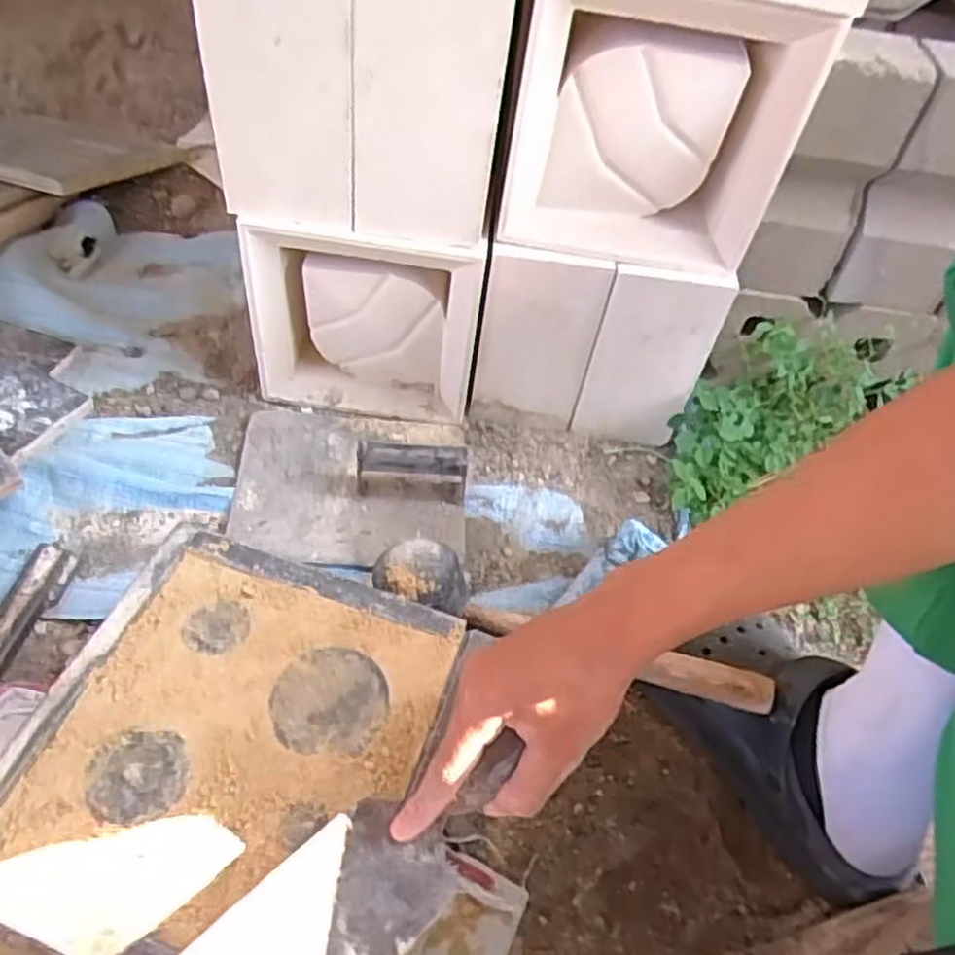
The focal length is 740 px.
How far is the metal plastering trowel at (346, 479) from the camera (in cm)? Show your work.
Edges: (237, 474), (465, 519)
True span ~ 21.0 cm
Span in pixels = sqrt((465 - 237)**2 + (519 - 474)**2) = 232 px
Depth = focal length * true span / span in pixels = 740 * 21.0 / 232 = 67.0 cm
